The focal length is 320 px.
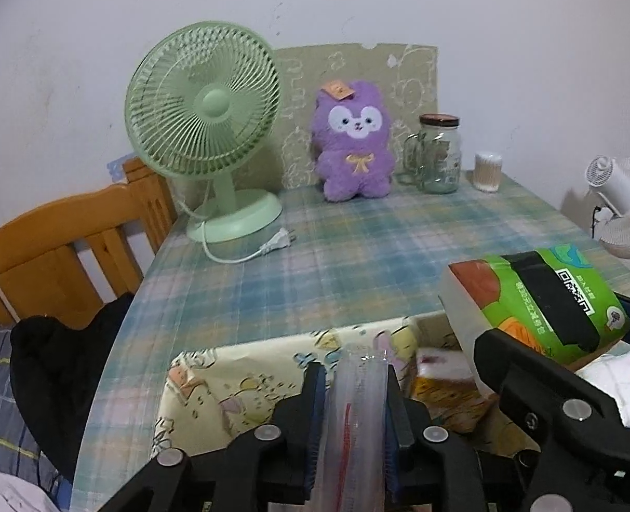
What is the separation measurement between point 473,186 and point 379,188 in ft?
0.67

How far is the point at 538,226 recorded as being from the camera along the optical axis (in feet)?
1.38

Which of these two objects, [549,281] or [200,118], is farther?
[200,118]

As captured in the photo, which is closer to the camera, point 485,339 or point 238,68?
point 485,339

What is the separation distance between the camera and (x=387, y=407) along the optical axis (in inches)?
3.45

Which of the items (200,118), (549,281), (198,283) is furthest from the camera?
(198,283)

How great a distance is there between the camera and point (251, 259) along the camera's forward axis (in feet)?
1.41

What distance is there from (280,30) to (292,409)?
603mm

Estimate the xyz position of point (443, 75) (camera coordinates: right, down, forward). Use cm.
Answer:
(24.8, -37.7, 53.9)

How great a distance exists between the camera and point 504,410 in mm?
68

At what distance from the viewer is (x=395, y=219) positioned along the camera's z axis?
1.567ft

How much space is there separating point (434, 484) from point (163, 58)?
0.44 m

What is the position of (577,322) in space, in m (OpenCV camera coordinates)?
(0.097, 0.022, 0.087)

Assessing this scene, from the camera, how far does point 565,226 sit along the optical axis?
41.9cm

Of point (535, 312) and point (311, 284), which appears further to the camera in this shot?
point (311, 284)

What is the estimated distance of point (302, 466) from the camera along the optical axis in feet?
0.21

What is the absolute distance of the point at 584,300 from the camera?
9.2cm

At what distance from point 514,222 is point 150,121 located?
540mm

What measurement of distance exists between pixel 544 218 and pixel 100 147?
854 millimetres

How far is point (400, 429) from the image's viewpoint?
7.4 centimetres

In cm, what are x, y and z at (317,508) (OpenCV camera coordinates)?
(-0.1, 7.3, 7.2)

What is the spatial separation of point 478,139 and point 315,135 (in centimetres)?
37.0

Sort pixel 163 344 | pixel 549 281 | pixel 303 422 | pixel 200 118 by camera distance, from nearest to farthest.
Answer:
pixel 303 422, pixel 549 281, pixel 163 344, pixel 200 118
